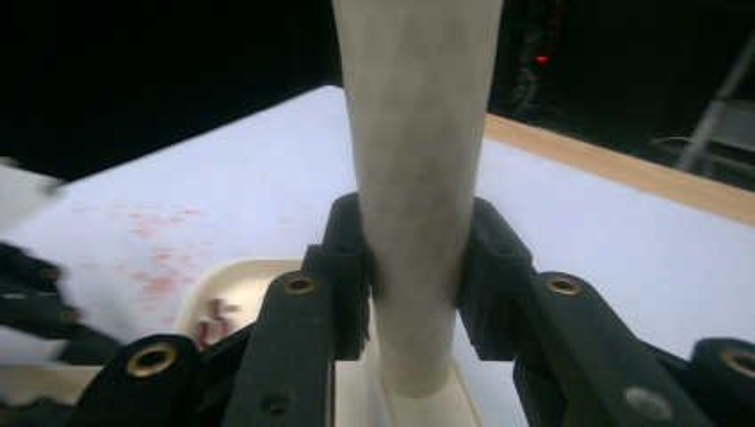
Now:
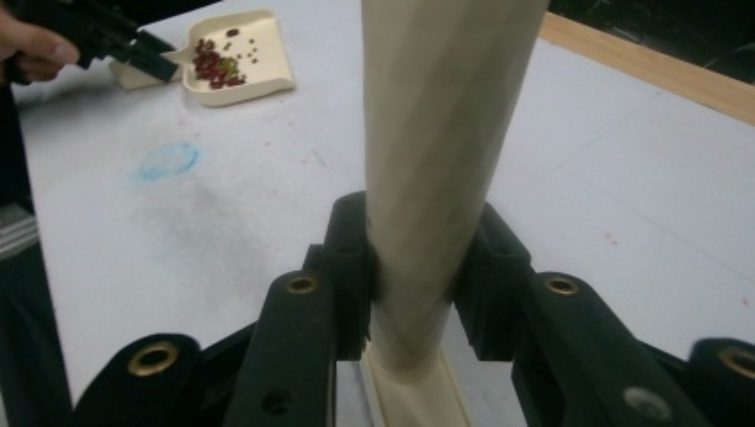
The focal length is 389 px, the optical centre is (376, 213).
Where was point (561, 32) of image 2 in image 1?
[620, 169]
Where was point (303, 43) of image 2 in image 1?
[320, 207]
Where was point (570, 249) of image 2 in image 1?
out of view
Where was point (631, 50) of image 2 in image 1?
[711, 188]
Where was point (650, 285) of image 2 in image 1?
out of view
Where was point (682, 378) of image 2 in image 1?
on the gripper
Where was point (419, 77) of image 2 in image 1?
moved
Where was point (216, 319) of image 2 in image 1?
out of view
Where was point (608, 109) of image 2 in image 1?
out of view
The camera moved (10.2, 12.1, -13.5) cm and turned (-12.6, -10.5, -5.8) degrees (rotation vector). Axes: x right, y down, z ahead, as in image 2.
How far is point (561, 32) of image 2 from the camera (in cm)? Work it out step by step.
In image 1: (620, 169)
Lens distortion: small
Without the rotation = (620, 169) rotated by (12.6, 10.5, 5.8) degrees = (759, 99)
Parallax in x = 759 - 561 = 198 px
Pixels from centre = 759 - 376 = 383 px
Depth = (focal length * move right - pixels from centre * move ahead) / parallax = (389 * 10.2 - 383 * (-13.5)) / 198 = (3967.8 - (-5170.5)) / 198 = 9138.3 / 198 = 46.2 cm
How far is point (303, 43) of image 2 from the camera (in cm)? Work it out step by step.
In image 1: (320, 207)
Lens distortion: small
Without the rotation = (320, 207) rotated by (12.6, 10.5, 5.8) degrees = (397, 118)
Parallax in x = 397 - 303 = 94 px
Pixels from centre = 397 - 376 = 21 px
Depth = (focal length * move right - pixels from centre * move ahead) / parallax = (389 * 10.2 - 21 * (-13.5)) / 94 = (3967.8 - (-283.5)) / 94 = 4251.3 / 94 = 45.2 cm
